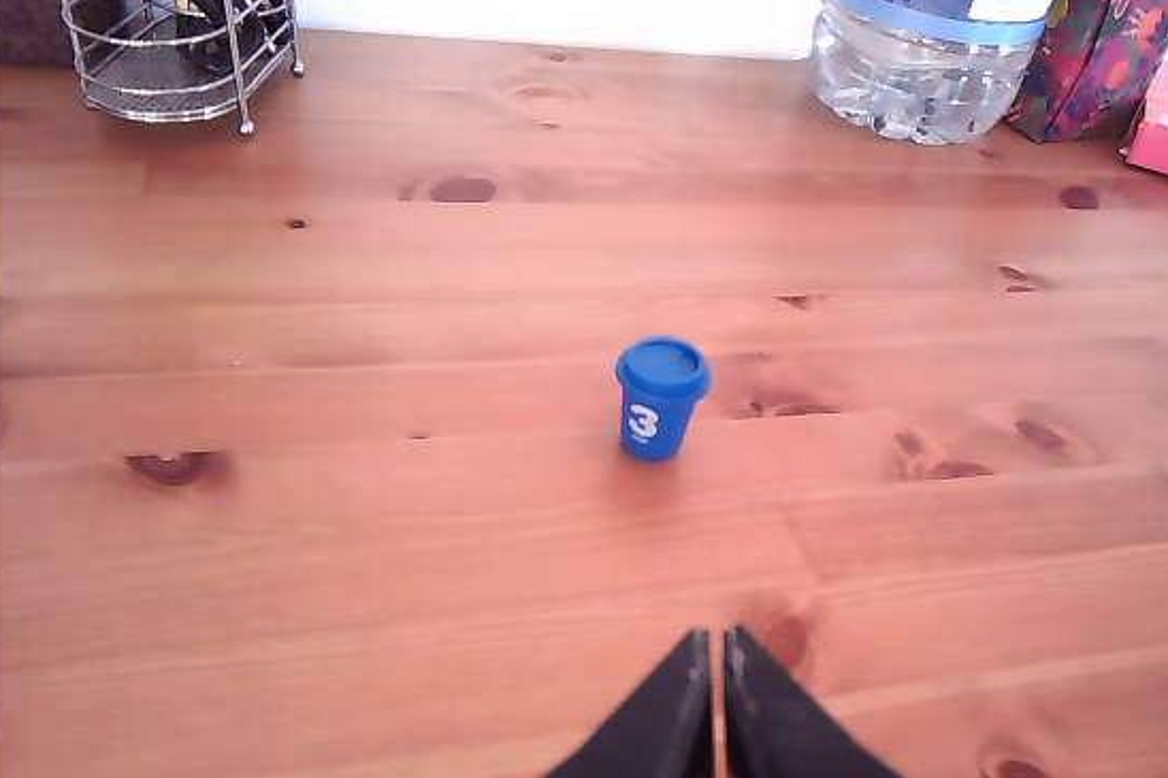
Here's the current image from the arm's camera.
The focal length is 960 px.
(1) For a 1.5in opening, is the dark blue capsule narrow enough?
(A) No (B) Yes
Solution: (B)
(2) What depth would a depth sensor at the camera report for the reddish-brown table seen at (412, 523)?
(A) 5.9in (B) 12.4in
Solution: (B)
(3) Length of the dark blue capsule (longest side)?
(A) 1.8in (B) 0.9in (C) 8.1in (D) 3.8in
Solution: (A)
(4) distance camera the dark blue capsule
(A) 7.2in (B) 12.8in (C) 40.6in (D) 22.8in
Solution: (B)
